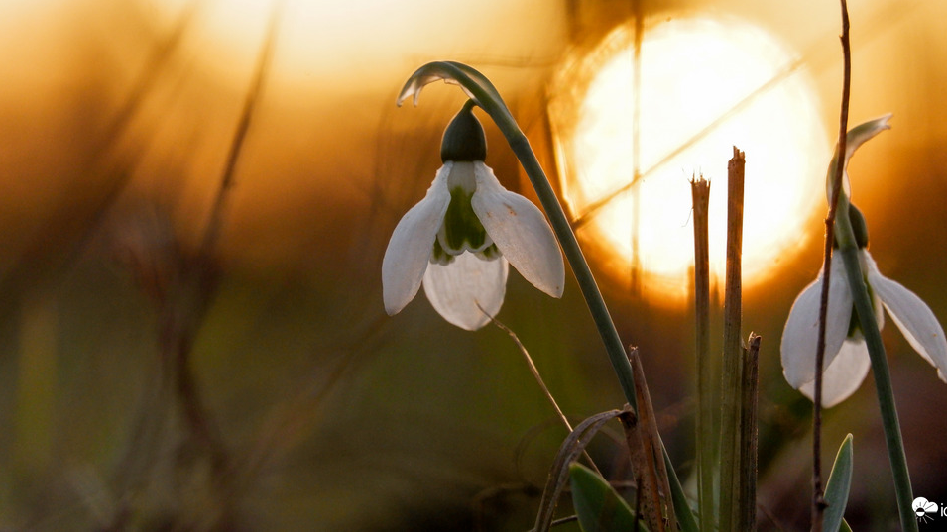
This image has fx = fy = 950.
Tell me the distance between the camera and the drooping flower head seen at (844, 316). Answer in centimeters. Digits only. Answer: 14.7
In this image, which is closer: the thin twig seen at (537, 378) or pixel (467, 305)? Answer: thin twig seen at (537, 378)
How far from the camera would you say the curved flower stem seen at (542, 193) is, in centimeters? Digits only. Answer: 13.3
